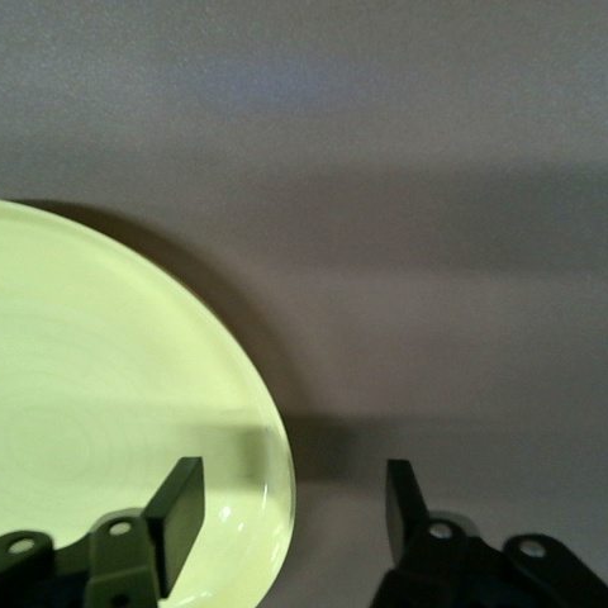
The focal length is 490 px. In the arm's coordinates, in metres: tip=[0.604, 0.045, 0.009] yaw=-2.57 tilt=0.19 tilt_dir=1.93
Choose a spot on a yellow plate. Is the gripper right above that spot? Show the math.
Yellow plate: pixel (79, 373)
Where the gripper would land: (299, 484)
Gap right in the image ≈ -0.074 m
Gap up in the image ≈ 0.036 m
Image right, in the arm's axes = (cos(yaw), sin(yaw)) = (cos(-2.57), sin(-2.57)) = (-0.841, -0.541)
Image up, in the arm's axes = (-sin(yaw), cos(yaw)) = (0.541, -0.841)
Move = gap right × image right + gap up × image up = -0.074 × (-0.841, -0.541) + 0.036 × (0.541, -0.841) = (0.082, 0.010) m
New position = tip + move = (0.604, 0.045) + (0.082, 0.010) = (0.686, 0.055) m
Distance to move = √(0.082² + 0.010²) = 0.083 m
Lined up (within 0.02 m)? 0.083 ≥ 0.02, so no
